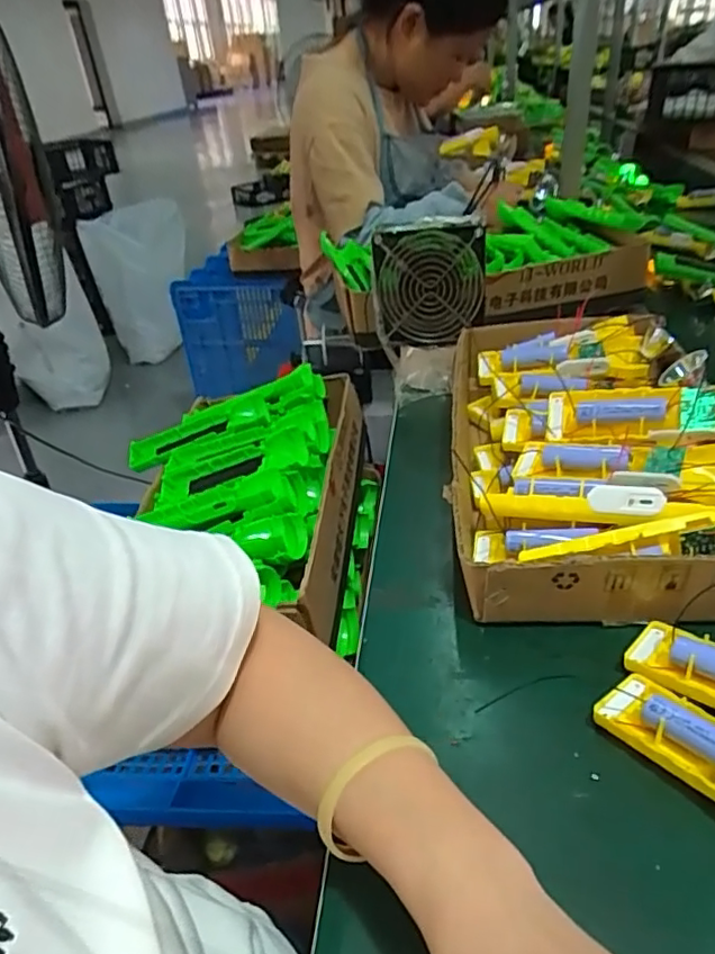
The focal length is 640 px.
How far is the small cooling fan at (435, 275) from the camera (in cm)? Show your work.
Edges: (428, 221), (428, 347)
True size ≈ 13.7 cm
Size in pixels = 347 - 221 = 126 px
Distance from the camera = focal length × true size / size in pixels = 640 × 13.7 / 126 = 69.6 cm
